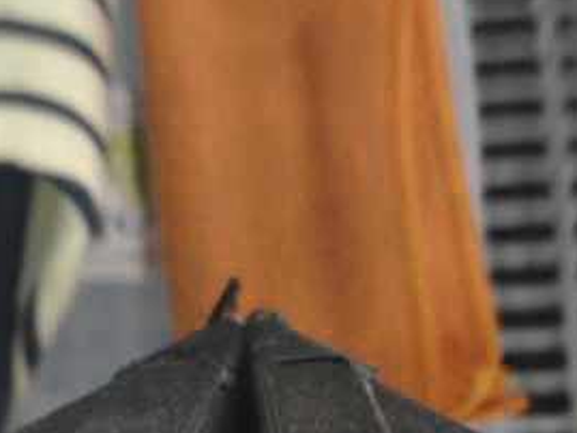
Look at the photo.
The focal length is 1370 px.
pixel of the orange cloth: x=299, y=103
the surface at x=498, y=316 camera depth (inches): 18.3
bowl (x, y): Not found
